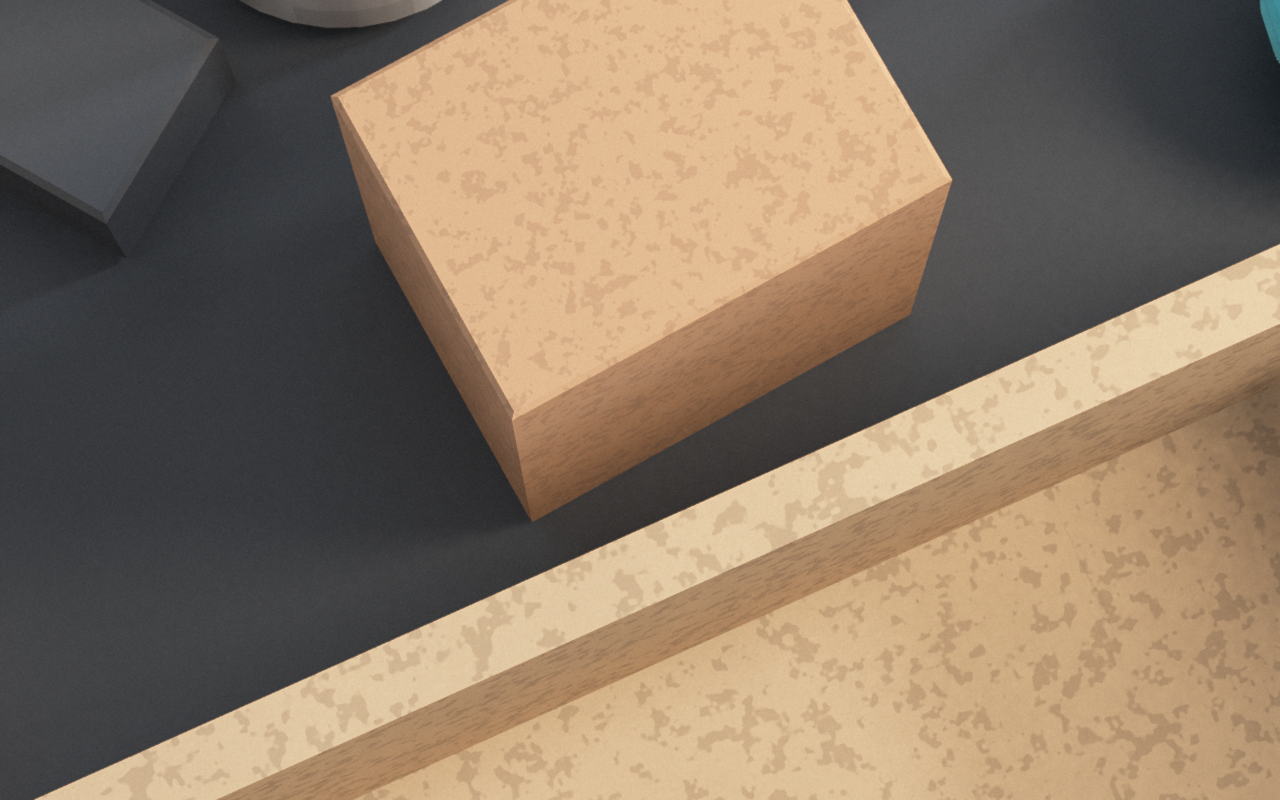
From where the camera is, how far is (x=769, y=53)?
21.34 inches

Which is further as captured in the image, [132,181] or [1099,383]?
[132,181]

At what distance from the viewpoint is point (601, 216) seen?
53.8 cm

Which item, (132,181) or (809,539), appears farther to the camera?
(132,181)

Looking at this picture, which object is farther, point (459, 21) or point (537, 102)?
point (459, 21)

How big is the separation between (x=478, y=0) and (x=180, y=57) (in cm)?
5.5

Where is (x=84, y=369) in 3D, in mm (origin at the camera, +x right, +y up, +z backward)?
(-88, 5, -628)

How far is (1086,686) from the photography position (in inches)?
24.21

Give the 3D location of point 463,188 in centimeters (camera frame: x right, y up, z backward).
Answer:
(-2.4, 2.9, -53.9)

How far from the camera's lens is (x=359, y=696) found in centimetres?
54.3

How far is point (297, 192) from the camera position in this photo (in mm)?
633

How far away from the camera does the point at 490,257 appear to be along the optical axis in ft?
1.76

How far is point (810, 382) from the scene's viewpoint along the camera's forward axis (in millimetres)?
627

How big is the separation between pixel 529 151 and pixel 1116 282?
0.422 feet

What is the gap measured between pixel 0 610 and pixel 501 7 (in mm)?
141

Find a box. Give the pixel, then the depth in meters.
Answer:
[640, 215], 0.538 meters

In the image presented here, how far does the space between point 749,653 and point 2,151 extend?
0.453ft

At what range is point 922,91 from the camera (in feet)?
2.08
